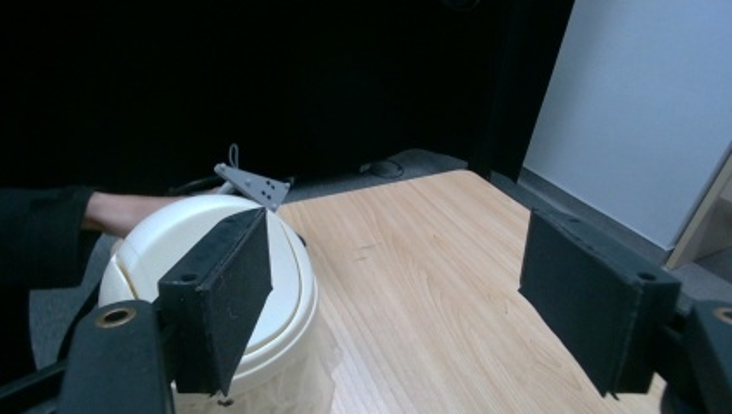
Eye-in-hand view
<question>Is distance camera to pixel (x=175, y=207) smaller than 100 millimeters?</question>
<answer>no</answer>
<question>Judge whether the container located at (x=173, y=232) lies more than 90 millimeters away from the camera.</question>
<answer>yes</answer>
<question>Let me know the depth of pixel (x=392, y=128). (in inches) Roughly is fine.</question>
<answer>64 inches</answer>
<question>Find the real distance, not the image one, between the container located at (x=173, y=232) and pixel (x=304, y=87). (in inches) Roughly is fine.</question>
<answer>49 inches</answer>
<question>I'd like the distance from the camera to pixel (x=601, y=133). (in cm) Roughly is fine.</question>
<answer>144 centimeters</answer>
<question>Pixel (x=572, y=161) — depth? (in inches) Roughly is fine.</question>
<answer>62 inches</answer>
